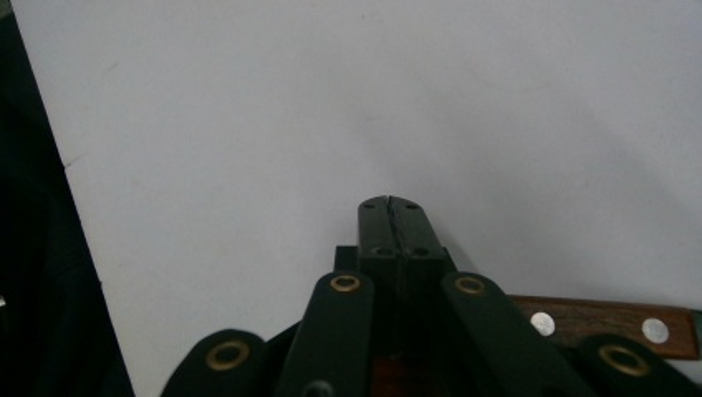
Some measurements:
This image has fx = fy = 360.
Input: In three-dimensional space, how far apart are the wooden-handled knife at <608, 325> and the spot at <595, 123>, in millimetres?
Output: 71 mm.
Input: Please compare the wooden-handled knife at <608, 325> and the spot at <255, 86> and say which is nearer to the camera.
Output: The wooden-handled knife at <608, 325>.
Input: quick check: the spot at <379, 268> or the spot at <297, 318> closer to cam?
Output: The spot at <379, 268>.
Input: How far into the scene is the spot at <595, 123>, counting from the camera, in millimetres?
Output: 118 mm.
Input: Please report the distance between the lens and the spot at <370, 283>. I need it in millimetres.
Output: 66 mm.
Input: Tell me if the spot at <323, 227> is beyond 80 mm from the camera.
Output: Yes.
Input: Camera distance of the spot at <217, 43>, in millimetres?
Output: 149 mm.
